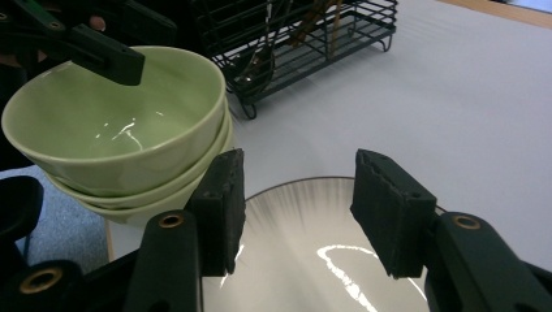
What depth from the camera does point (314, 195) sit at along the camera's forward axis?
18.8 centimetres

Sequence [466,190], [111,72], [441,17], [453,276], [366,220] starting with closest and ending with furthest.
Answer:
[453,276]
[366,220]
[111,72]
[466,190]
[441,17]

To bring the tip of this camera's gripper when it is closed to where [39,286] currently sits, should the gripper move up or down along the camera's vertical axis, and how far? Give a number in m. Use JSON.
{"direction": "down", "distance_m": 0.018}

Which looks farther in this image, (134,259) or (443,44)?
(443,44)

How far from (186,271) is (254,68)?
0.249 metres

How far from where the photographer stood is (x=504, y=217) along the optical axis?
0.614 ft

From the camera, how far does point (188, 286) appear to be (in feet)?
0.161

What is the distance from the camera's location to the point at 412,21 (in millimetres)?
390

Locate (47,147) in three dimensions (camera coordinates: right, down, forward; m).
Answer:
(-0.144, -0.005, 0.178)

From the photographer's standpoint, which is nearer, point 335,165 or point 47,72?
point 47,72

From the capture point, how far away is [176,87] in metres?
0.229

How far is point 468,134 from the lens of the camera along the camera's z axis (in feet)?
0.786

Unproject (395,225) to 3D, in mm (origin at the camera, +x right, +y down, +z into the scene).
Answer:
(31, 18, 73)

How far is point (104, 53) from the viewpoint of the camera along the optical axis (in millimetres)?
165

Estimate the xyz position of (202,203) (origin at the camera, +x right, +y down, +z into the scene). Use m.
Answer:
(-0.018, 0.012, 0.069)

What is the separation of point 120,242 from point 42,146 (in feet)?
0.306

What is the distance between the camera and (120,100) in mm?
225

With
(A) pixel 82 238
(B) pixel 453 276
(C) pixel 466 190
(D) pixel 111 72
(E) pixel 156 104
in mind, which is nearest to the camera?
(B) pixel 453 276

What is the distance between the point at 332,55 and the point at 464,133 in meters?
0.147

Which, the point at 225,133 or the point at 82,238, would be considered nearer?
the point at 225,133

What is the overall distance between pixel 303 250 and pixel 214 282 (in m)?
0.059

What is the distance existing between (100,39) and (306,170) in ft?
0.562

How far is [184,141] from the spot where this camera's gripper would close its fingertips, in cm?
7.0

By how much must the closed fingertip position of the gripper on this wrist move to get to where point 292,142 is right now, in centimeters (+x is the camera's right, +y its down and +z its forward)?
(0.7, -1.9, 15.6)

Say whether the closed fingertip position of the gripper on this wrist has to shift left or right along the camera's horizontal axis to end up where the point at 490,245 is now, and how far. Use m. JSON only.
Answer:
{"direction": "right", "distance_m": 0.036}

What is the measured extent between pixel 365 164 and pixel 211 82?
5.80 inches

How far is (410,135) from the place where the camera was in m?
0.250
